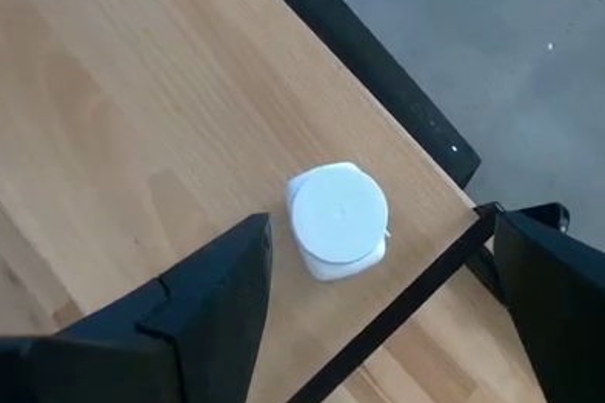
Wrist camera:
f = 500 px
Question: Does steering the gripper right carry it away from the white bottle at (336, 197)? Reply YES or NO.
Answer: YES

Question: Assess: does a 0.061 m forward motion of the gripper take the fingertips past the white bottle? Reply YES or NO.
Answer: NO

